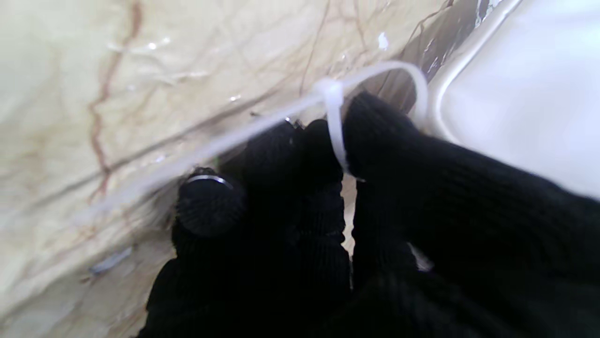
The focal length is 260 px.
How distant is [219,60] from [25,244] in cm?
6.8

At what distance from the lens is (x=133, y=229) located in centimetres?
8.3

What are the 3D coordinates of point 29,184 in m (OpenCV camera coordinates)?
(-0.061, 0.004, 0.057)

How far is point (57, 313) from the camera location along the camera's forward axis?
0.08 metres

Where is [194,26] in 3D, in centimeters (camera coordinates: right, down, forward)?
(-2.6, -3.6, 6.4)

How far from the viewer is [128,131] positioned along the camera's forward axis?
0.217 ft

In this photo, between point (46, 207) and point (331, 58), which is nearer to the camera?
point (46, 207)

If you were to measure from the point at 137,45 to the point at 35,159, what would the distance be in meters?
0.03

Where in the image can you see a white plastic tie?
[335,117]

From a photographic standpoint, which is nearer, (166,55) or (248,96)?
(166,55)

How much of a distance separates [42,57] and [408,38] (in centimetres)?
15.7

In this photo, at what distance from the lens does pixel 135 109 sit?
0.07 m

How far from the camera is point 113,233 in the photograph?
0.257ft

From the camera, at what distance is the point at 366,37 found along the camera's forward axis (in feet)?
0.39

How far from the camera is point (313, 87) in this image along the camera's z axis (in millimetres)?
110

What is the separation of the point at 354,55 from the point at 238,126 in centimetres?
6.5
